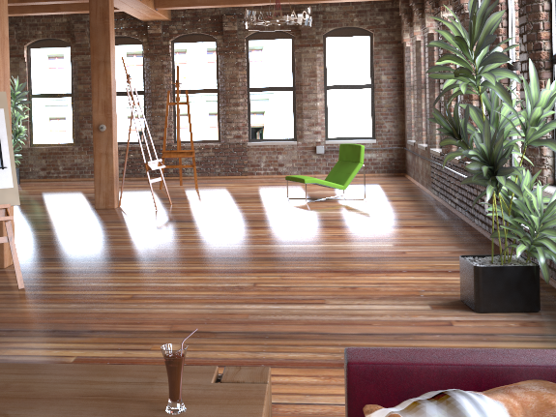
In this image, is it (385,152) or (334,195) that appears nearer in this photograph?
(334,195)

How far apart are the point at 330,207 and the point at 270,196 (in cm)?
168

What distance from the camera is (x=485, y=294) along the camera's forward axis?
581 centimetres

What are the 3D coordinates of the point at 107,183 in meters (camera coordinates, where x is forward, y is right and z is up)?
(11.85, -2.38, 0.34)

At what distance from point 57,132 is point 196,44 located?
131 inches

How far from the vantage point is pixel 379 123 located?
1645 centimetres

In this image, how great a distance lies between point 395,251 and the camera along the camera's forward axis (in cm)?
823

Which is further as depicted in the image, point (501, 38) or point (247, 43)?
point (247, 43)

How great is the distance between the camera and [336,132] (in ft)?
54.5

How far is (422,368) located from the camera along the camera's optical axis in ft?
8.91

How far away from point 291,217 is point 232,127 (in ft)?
20.0

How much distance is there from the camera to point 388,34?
16.2 metres

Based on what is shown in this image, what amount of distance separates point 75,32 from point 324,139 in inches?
207

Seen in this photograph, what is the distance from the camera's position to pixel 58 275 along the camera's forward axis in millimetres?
7207

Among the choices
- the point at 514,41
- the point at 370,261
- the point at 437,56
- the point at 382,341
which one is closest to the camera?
the point at 382,341

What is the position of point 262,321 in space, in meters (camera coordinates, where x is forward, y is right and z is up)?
(5.64, -0.11, -0.72)

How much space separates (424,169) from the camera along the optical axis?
1375 cm

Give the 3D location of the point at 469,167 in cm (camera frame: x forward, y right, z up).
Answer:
(566, 122, 27)

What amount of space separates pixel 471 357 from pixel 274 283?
4.07 metres

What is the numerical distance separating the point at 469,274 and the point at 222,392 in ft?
12.0

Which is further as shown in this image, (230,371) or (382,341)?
(382,341)

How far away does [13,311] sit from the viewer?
5.95m

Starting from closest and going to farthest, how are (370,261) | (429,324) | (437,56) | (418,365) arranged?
(418,365) → (429,324) → (370,261) → (437,56)
